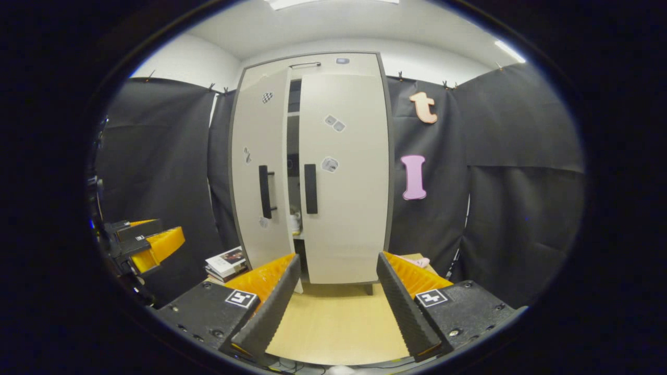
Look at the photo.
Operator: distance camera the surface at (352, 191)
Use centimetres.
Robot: 46.7 cm
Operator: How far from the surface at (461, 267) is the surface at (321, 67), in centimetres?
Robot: 171.0 cm
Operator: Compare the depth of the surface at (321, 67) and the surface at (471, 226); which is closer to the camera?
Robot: the surface at (321, 67)
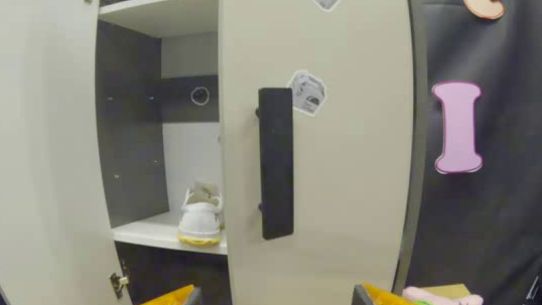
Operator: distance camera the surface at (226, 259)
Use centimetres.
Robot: 80.2 cm
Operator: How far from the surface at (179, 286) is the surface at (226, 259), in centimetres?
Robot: 17.1 cm
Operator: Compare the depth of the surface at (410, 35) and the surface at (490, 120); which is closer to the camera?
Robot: the surface at (410, 35)
